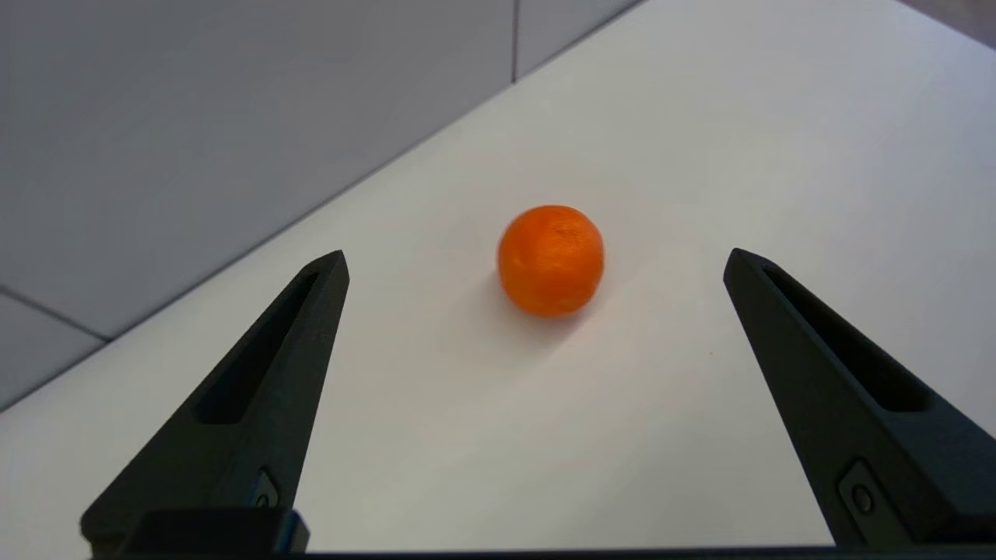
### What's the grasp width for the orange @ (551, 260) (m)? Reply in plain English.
The orange @ (551, 260) measures 0.071 m across.

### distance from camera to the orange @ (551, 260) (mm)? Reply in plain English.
Relative to the camera, the orange @ (551, 260) sits at a depth of 319 mm.

